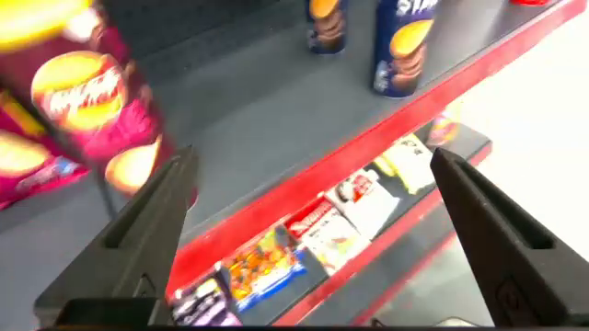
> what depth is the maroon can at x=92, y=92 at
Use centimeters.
The maroon can at x=92, y=92 is at a depth of 20.1 cm.
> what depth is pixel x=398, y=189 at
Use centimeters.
Pixel x=398, y=189 is at a depth of 80.9 cm.
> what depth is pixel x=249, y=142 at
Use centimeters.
Pixel x=249, y=142 is at a depth of 38.8 cm.
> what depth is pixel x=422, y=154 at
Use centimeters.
Pixel x=422, y=154 is at a depth of 86.3 cm.
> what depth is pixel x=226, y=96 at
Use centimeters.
Pixel x=226, y=96 is at a depth of 46.4 cm.
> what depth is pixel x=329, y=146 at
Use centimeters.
Pixel x=329, y=146 is at a depth of 36.2 cm.
